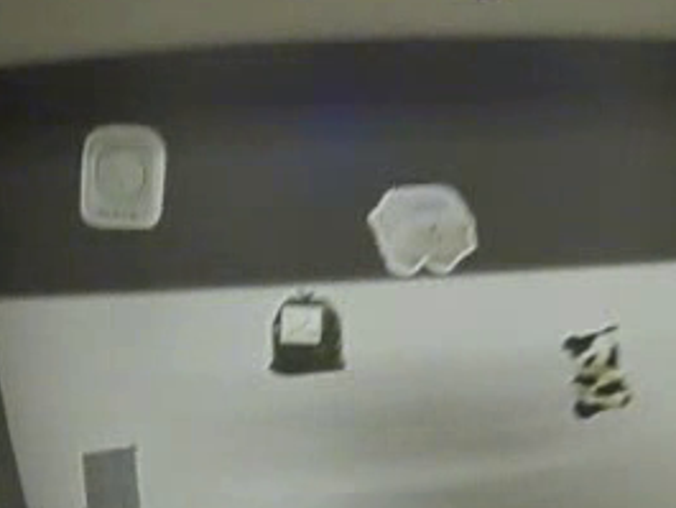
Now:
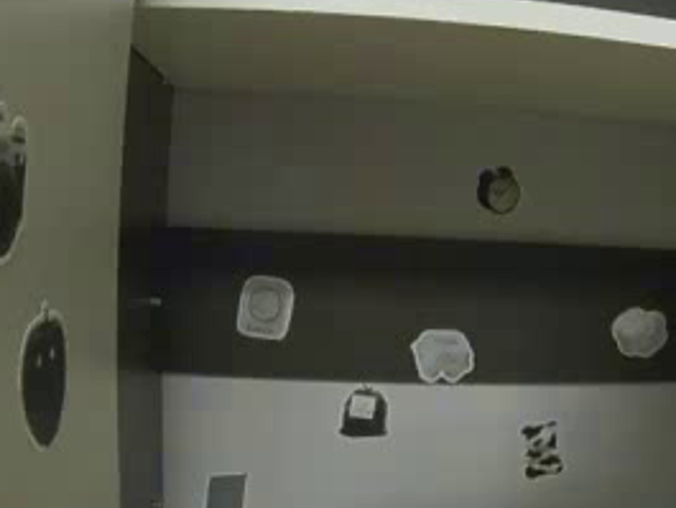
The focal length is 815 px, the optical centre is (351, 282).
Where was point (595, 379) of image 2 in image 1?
[668, 254]
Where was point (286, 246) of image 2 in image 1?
[154, 72]
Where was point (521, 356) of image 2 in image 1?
[548, 223]
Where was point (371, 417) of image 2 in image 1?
[317, 341]
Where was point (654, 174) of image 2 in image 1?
out of view
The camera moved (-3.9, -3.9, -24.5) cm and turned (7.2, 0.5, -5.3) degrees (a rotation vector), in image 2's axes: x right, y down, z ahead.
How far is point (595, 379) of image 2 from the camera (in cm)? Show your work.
In image 1: (668, 254)
Lens distortion: too large to triangulate
Depth ≈ 63.2 cm
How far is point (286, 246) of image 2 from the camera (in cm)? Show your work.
In image 1: (154, 72)
Lens distortion: too large to triangulate
Depth ≈ 60.2 cm
